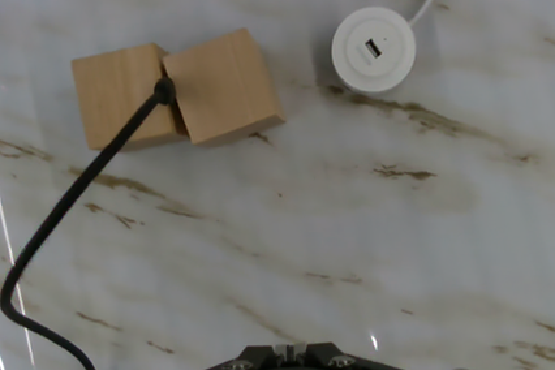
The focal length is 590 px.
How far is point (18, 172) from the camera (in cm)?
46.5
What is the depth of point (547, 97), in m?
0.426
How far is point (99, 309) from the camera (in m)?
0.465
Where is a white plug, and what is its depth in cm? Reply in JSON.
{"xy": [374, 42], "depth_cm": 41.6}
